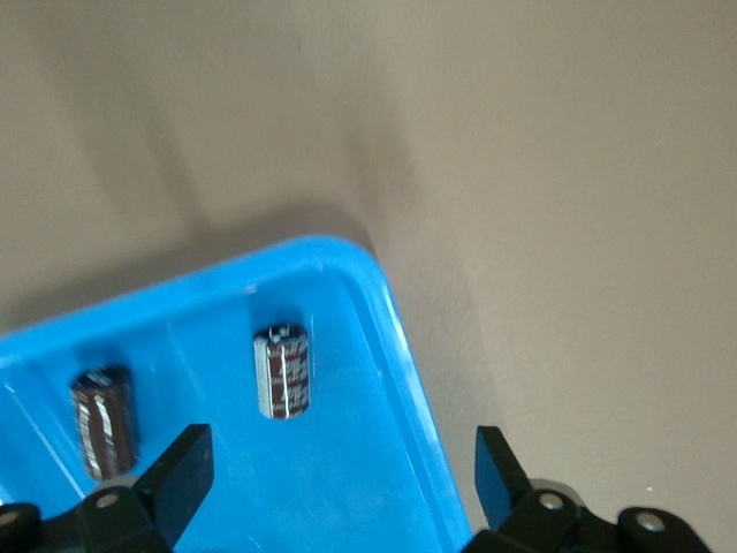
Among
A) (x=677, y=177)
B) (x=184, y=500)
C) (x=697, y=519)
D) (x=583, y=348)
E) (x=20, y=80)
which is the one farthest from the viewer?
(x=697, y=519)

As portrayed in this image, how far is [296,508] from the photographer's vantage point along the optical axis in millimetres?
303

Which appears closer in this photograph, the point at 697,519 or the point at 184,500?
the point at 184,500

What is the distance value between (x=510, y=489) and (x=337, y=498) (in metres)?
0.217

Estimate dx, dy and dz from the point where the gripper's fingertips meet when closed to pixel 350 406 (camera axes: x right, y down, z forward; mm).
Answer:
(-3, 16, 115)

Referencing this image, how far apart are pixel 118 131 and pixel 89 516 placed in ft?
0.637

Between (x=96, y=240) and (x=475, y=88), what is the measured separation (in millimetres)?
218

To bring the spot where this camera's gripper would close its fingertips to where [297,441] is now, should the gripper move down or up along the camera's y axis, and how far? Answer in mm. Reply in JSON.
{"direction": "down", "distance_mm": 41}

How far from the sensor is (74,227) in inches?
9.50

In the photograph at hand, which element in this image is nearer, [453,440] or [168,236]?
[168,236]

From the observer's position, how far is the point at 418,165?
0.237 meters

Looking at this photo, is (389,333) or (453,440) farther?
(453,440)

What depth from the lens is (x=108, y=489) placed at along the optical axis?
0.107m

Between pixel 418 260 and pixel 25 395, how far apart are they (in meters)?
0.252

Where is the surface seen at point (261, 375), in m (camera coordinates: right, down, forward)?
(-0.060, 0.051, 0.244)

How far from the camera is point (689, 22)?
21.9cm

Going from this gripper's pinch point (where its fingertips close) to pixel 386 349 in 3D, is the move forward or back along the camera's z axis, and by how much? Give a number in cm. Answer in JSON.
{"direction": "forward", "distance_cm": 7.0}

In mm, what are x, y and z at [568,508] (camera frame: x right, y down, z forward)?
(45, 52, 101)

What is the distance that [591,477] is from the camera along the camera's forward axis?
0.305 metres

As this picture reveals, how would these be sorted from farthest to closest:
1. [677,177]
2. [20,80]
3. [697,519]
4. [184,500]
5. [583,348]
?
1. [697,519]
2. [583,348]
3. [677,177]
4. [20,80]
5. [184,500]

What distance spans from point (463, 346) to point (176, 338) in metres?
0.170

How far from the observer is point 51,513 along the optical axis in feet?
0.917

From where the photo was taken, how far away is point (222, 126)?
0.746 ft

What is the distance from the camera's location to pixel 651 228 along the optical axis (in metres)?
0.251

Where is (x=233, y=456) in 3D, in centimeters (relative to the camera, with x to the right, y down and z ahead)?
(-9.0, 11.4, 28.8)

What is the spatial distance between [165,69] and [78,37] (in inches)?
1.63

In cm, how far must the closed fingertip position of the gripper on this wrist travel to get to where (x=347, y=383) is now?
10.9
